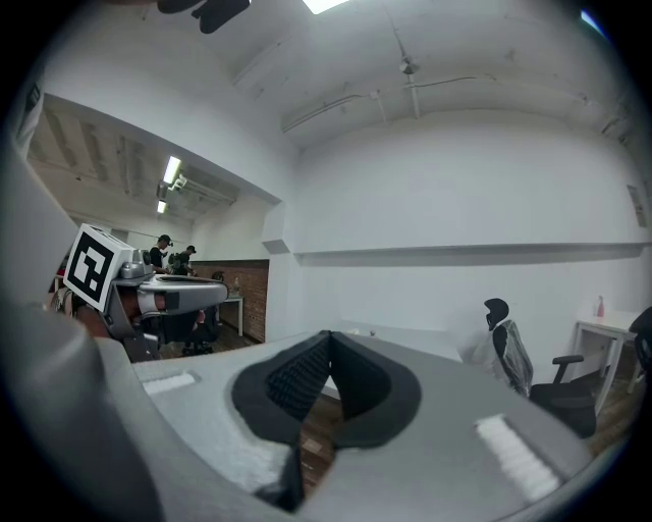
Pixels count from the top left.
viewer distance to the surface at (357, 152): 157 cm
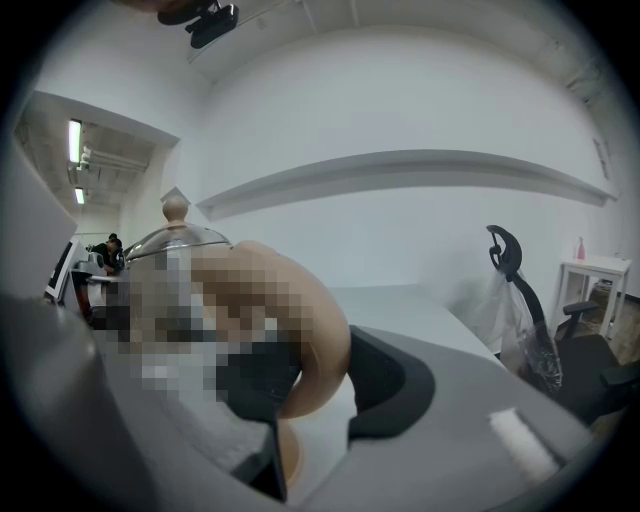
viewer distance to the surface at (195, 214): 105 cm
